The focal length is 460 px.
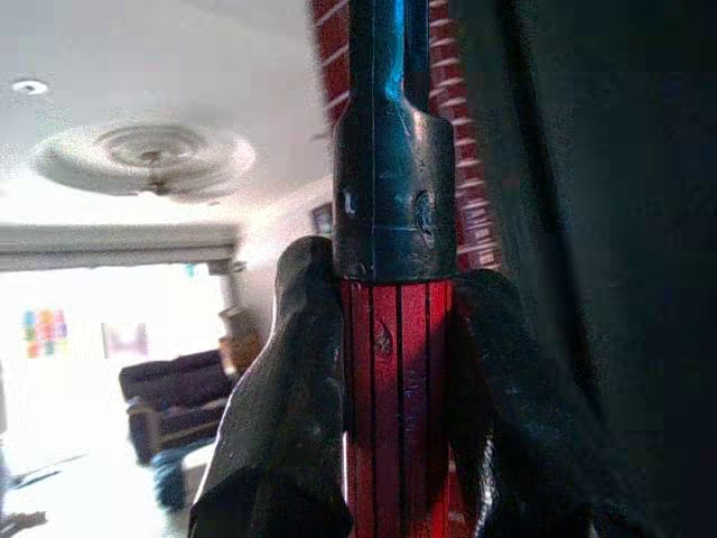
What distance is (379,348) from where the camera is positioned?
76 millimetres

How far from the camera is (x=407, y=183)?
7.2cm

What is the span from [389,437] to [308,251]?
0.037m

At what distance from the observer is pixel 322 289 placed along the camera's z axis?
78 millimetres

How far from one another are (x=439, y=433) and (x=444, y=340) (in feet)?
0.054

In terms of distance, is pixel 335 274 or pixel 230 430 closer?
pixel 230 430

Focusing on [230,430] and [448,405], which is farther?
[448,405]

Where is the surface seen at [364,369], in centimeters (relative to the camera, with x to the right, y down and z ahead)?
(0.0, 1.7, 7.7)

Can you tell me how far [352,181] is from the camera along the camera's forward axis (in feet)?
0.244

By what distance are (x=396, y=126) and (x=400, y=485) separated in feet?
0.199

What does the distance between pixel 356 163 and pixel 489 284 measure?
0.107 feet

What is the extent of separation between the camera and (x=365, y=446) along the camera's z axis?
0.079m

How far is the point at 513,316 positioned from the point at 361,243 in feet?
0.092

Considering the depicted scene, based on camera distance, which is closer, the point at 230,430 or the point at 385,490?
the point at 230,430

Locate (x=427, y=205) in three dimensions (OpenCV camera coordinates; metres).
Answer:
(0.010, -0.010, 0.074)

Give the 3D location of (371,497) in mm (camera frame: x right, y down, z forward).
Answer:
(1, 41, 81)

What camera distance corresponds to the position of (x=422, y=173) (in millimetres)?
73

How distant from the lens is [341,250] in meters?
0.078

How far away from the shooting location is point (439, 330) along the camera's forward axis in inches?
3.06

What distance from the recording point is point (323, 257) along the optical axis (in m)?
0.087

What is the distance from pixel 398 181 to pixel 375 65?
18 millimetres
